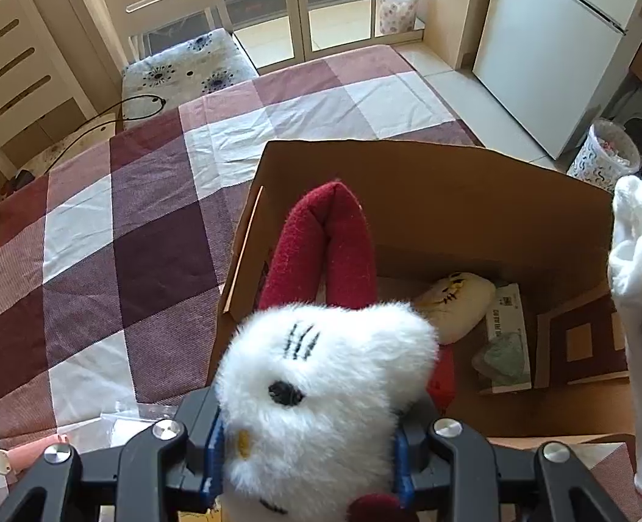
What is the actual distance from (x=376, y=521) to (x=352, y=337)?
0.161 ft

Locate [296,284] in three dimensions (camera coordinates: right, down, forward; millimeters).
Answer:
(-7, 7, 109)

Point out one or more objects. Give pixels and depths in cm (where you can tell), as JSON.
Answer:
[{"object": "small green-and-white packet", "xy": [505, 341], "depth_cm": 26.5}, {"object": "table", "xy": [85, 232], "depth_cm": 37.8}, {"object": "open cardboard box", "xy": [414, 195], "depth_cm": 22.5}, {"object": "brown patterned book", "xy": [581, 347], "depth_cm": 21.1}, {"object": "white plush cat toy", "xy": [322, 396], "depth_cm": 8.1}, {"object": "pink tube", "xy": [30, 457]}]

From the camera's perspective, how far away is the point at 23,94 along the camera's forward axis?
740mm

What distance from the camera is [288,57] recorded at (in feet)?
4.969

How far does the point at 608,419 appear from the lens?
166mm

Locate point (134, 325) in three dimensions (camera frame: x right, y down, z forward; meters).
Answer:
(-0.182, 0.063, 0.331)

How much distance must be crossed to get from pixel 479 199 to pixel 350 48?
4.912ft

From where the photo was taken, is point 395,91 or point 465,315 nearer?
point 465,315

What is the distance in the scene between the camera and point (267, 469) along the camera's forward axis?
3.06 inches

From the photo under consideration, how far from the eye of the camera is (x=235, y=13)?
5.137ft

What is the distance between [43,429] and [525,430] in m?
0.465

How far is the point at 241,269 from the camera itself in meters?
0.170

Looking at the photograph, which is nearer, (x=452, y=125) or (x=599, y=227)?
(x=599, y=227)

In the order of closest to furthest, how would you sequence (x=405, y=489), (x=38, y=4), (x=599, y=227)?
(x=405, y=489) < (x=599, y=227) < (x=38, y=4)

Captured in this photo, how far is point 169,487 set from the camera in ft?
0.207

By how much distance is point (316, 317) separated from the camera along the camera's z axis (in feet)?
0.306

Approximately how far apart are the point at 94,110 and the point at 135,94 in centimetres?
15.0
